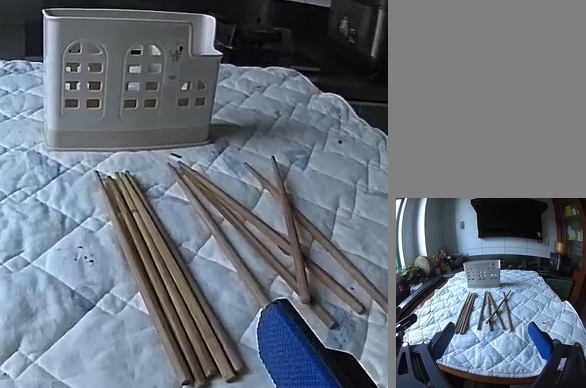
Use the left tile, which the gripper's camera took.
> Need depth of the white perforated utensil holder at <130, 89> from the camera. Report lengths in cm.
approx. 46 centimetres
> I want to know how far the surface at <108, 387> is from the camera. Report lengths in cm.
approx. 24 centimetres
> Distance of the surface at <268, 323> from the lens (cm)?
approx. 12 centimetres
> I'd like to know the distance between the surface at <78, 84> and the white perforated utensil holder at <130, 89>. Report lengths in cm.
approx. 5 centimetres
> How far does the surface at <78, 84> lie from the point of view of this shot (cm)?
approx. 44 centimetres
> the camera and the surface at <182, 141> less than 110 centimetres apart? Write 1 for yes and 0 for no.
1
